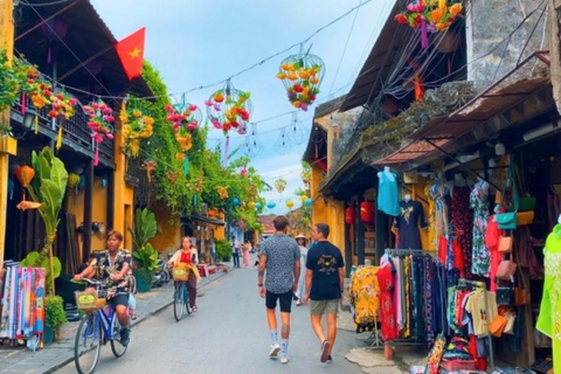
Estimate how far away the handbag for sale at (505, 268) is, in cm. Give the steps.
Edge pixels: (511, 256), (510, 279)
True size ≈ 22.5 cm
Apparent size = √((511 − 510)² + (279 − 256)²) = 23 px
Focal length ≈ 550 px
Depth = focal length × true size ÷ apparent size = 550 × 22.5 ÷ 23 = 538.0 cm
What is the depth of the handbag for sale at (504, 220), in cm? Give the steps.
Edge pixels: (495, 220), (516, 220)
True size ≈ 21.6 cm
Apparent size = 516 − 495 = 21 px
Depth = focal length × true size ÷ apparent size = 550 × 21.6 ÷ 21 = 565.7 cm
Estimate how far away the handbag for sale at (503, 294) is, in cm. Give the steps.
Edge pixels: (505, 286), (505, 305)
True size ≈ 19.6 cm
Apparent size = 305 − 286 = 19 px
Depth = focal length × true size ÷ apparent size = 550 × 19.6 ÷ 19 = 567.4 cm
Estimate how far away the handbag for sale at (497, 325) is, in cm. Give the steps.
Edge pixels: (503, 315), (492, 336)
True size ≈ 24.3 cm
Apparent size = √((503 − 492)² + (336 − 315)²) = 24 px
Depth = focal length × true size ÷ apparent size = 550 × 24.3 ÷ 24 = 556.9 cm
